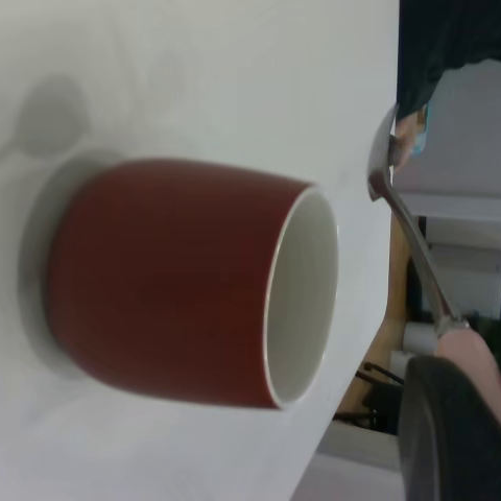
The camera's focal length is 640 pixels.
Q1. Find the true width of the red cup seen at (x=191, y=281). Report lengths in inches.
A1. 4 in

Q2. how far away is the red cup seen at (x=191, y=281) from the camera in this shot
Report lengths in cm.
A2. 20 cm

